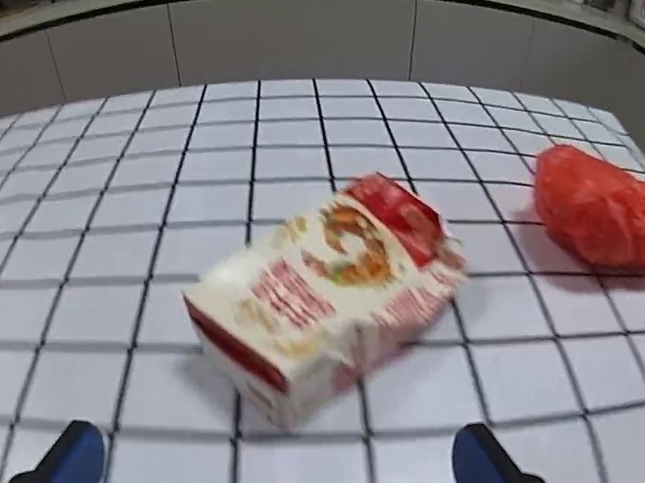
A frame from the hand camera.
Operator: Work out how far the snack wrapper @ column 312, row 305 is from the red plastic bag @ column 600, row 211. [cm] Number only.
Robot: 14.6
Operator: Does the width of the snack wrapper @ column 312, row 305 exceed 3 centimeters? True or false?
Robot: True.
Operator: Depth reading at the snack wrapper @ column 312, row 305? [cm] Number only.
Robot: 15.7
Operator: How far does the camera sit from the red plastic bag? [cm] Number only.
Robot: 16.8
